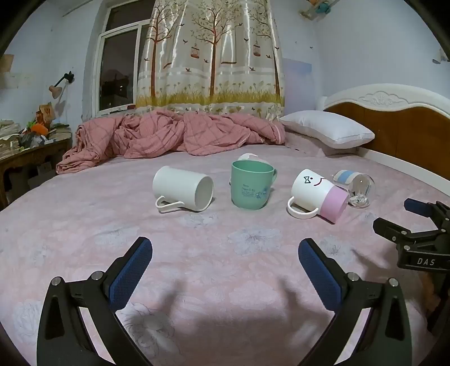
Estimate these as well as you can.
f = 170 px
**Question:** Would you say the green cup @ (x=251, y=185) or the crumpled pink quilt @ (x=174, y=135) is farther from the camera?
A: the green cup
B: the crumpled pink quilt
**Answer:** B

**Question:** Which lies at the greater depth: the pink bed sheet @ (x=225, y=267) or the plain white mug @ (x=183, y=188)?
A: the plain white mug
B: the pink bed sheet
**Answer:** A

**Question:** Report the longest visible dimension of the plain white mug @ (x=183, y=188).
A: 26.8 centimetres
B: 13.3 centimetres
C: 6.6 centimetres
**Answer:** B

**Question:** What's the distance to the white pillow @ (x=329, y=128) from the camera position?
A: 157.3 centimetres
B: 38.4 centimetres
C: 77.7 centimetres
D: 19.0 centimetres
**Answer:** C

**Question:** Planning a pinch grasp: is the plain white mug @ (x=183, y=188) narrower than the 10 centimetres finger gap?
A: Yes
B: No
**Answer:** A

